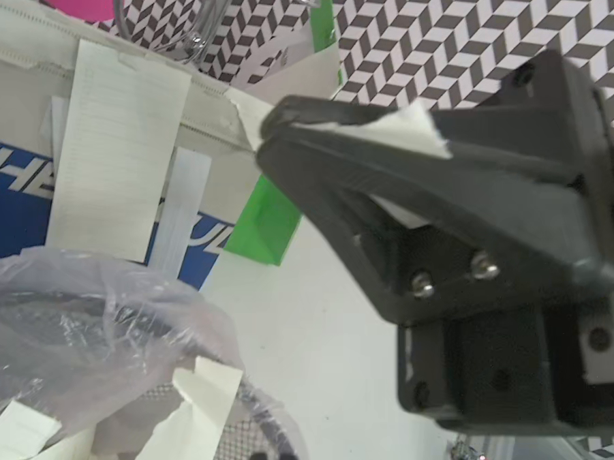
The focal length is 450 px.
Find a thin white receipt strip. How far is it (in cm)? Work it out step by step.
Position in the image: (128, 93)
Edges: (63, 142), (168, 162)
Size in pixels = √((168 - 63)² + (162 - 142)²) = 107 px
Real size ≈ 6.7 cm
Depth = focal length × real size / size in pixels = 450 × 6.7 / 107 = 28.2 cm
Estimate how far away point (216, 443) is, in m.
0.197
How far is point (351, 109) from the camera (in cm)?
10.7
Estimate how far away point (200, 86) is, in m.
0.307
